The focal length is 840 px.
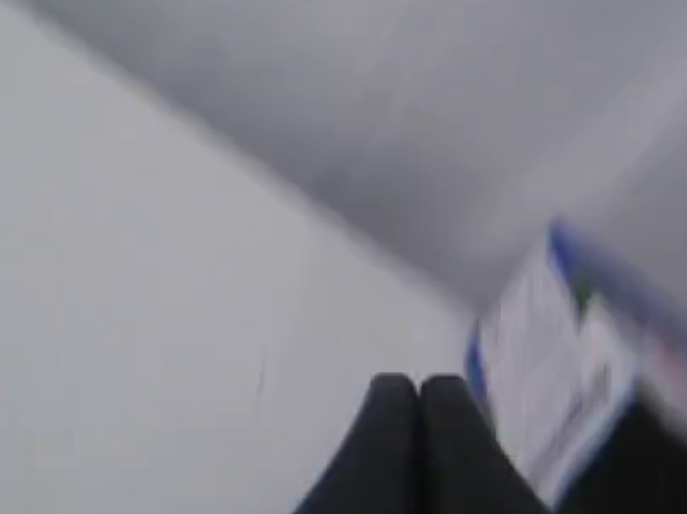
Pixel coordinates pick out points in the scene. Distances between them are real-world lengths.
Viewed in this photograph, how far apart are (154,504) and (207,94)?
37.5 centimetres

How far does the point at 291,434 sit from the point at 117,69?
1.152 feet

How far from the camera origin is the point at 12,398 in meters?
0.405

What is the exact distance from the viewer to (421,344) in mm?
718

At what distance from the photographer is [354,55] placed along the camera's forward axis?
0.658 meters

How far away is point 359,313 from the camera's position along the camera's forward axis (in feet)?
2.281

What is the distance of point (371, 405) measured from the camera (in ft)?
0.345

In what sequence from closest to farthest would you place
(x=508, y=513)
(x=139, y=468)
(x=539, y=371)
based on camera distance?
1. (x=508, y=513)
2. (x=139, y=468)
3. (x=539, y=371)

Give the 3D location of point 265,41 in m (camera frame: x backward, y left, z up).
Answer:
(-0.660, 0.061, 0.170)

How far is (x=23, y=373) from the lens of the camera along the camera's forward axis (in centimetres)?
42.2

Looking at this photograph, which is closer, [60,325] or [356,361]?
[60,325]

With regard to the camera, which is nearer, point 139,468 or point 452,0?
point 139,468

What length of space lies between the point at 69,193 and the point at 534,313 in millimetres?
333

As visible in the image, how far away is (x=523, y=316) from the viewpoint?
62.1 cm

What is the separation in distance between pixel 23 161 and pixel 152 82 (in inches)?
5.98

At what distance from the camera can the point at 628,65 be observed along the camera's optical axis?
25.27 inches

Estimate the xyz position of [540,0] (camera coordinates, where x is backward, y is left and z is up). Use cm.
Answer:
(-62.6, -15.1, 19.6)
